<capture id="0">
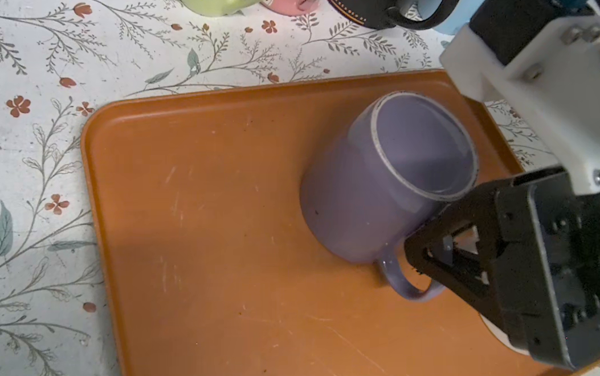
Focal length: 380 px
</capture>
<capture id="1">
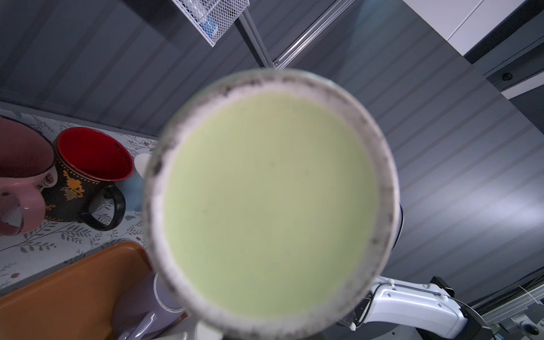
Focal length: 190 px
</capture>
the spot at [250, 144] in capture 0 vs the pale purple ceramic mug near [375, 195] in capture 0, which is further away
spot at [250, 144] in capture 0
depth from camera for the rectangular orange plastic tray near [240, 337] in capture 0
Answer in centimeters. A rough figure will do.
24
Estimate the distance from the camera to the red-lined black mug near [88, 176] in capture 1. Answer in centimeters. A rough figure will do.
28
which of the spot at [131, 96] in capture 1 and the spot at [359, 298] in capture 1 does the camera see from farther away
spot at [131, 96] in capture 1
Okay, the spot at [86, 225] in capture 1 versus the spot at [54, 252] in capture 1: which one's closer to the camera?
spot at [54, 252] in capture 1
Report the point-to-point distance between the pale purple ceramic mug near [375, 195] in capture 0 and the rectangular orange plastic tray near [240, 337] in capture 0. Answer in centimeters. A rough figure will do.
12
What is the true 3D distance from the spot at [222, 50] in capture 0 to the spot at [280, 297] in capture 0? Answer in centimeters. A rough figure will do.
21
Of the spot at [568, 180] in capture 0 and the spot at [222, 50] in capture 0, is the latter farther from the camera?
Yes.
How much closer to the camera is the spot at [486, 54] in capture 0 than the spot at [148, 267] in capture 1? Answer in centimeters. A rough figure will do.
17
